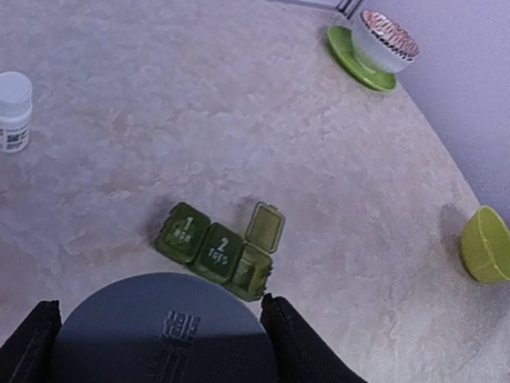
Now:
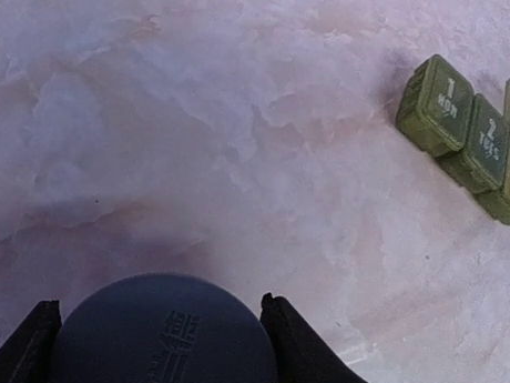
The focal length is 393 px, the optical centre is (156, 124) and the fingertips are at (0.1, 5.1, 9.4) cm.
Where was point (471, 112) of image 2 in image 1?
[204, 236]
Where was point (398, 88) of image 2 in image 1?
[161, 222]
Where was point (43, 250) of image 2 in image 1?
out of view
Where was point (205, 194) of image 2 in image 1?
[32, 293]
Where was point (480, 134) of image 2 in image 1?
[210, 250]
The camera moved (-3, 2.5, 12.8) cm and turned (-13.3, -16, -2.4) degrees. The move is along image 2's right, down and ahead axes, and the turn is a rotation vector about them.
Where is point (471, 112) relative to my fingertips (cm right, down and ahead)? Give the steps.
Same point in image 1: (204, 236)
Lens distortion: too large to triangulate
Estimated depth: about 13.4 cm
Right of the camera: about 13.9 cm
Down from the camera: about -0.6 cm
From the fingertips = (right, down, depth) - fingertips = (13.9, -0.6, 13.4) - (0.1, 5.1, 9.4) = (13.8, -5.7, 4.0) cm
Between the fingers? no
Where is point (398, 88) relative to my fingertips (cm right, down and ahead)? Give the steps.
Same point in image 1: (161, 222)
Lens distortion: too large to triangulate
Estimated depth: about 16.2 cm
Right of the camera: about 11.5 cm
Down from the camera: about -1.7 cm
From the fingertips = (right, down, depth) - fingertips = (11.5, -1.7, 16.2) - (0.1, 5.1, 9.4) = (11.4, -6.8, 6.8) cm
Between the fingers? no
